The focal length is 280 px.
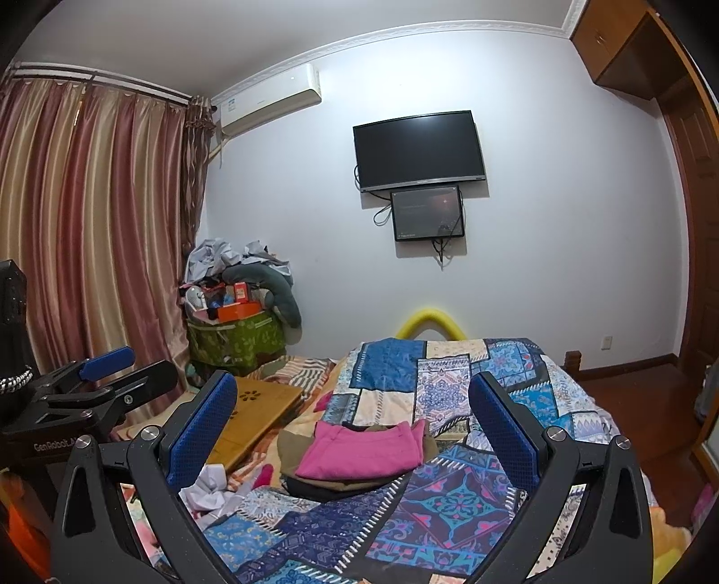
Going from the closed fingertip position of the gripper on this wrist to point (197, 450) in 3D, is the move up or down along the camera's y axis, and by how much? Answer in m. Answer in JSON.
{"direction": "down", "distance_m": 0.019}

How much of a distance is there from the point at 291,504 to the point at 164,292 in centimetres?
173.9

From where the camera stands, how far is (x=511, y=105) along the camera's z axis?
3.865 feet

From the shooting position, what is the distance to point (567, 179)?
116.6 centimetres

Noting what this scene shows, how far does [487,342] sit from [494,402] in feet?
2.774

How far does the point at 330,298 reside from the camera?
71.82 inches

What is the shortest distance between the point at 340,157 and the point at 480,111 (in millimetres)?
938

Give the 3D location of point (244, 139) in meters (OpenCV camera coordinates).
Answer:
(-0.856, -1.261, 1.831)

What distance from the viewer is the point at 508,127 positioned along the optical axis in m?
1.226

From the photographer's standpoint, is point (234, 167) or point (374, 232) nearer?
point (374, 232)

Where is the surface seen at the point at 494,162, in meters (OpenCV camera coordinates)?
(0.819, -0.782, 1.312)

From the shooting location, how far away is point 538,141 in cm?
118.0

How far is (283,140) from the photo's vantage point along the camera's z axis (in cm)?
171.9

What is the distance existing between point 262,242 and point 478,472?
1913 millimetres

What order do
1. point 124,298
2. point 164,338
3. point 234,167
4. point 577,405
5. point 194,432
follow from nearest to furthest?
1. point 194,432
2. point 577,405
3. point 124,298
4. point 164,338
5. point 234,167

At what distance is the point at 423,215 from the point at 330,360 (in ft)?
2.982

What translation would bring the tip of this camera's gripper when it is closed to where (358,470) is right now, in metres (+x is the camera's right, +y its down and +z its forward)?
(0.011, 0.281, 0.316)

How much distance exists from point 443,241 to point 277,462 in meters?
1.387

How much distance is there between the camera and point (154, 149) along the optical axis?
4.791ft

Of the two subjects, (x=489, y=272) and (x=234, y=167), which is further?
(x=234, y=167)

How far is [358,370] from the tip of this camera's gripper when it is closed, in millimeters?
777

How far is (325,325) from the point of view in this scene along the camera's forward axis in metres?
1.873

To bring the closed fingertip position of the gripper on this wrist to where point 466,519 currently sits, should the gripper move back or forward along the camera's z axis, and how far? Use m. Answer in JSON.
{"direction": "forward", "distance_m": 0.141}

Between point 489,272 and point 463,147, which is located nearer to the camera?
point 463,147

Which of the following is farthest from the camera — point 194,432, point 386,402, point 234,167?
point 234,167

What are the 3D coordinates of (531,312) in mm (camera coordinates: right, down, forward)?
(1067, 86, 1406)

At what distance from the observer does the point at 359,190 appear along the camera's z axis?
162.1 cm
